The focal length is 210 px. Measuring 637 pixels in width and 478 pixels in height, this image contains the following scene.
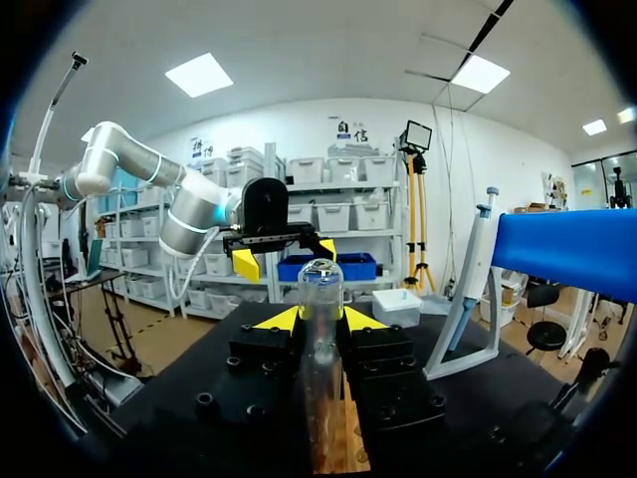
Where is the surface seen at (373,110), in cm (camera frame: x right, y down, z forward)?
(63.8, -153.5, 226.1)

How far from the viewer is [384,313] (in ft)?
1.49

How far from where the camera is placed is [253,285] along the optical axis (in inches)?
87.58

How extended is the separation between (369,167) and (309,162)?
537 mm

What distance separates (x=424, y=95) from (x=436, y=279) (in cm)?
233.1

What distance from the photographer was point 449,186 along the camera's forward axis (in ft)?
7.33

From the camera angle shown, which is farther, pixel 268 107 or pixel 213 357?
pixel 268 107

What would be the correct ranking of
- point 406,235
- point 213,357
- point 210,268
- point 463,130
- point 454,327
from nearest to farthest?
1. point 454,327
2. point 213,357
3. point 406,235
4. point 210,268
5. point 463,130

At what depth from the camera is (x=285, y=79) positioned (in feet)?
6.10

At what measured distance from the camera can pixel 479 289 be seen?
0.659ft

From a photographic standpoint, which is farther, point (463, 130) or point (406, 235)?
point (463, 130)

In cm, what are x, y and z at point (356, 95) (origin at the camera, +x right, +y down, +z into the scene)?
(42.6, -172.4, 220.7)

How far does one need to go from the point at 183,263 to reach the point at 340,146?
220.1cm

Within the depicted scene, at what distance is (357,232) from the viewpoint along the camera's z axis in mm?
1726

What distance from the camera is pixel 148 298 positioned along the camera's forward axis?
2.00m

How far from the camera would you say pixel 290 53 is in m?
1.44

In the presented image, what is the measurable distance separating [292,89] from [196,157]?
61.94 inches
